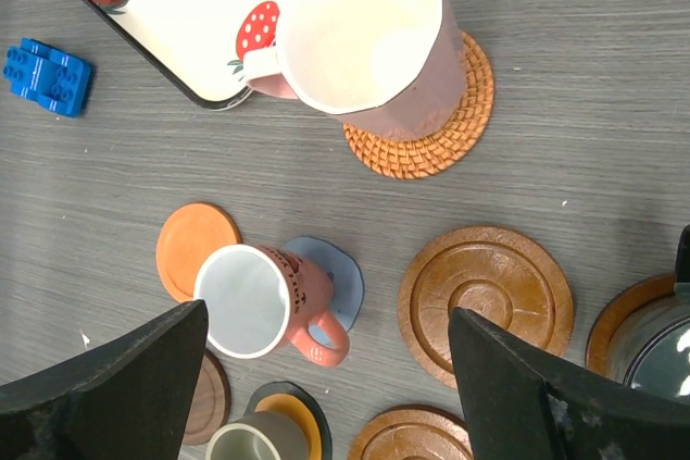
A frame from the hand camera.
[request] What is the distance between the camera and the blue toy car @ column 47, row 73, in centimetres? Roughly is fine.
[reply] About 44 cm
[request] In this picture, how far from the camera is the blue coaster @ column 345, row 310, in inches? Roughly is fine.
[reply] About 14 in
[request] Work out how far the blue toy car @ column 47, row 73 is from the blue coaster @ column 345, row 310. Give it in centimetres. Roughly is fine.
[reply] About 37 cm
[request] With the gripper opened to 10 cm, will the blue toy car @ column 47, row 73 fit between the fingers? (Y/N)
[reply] Y
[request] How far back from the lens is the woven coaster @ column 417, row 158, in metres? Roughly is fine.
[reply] About 0.32 m
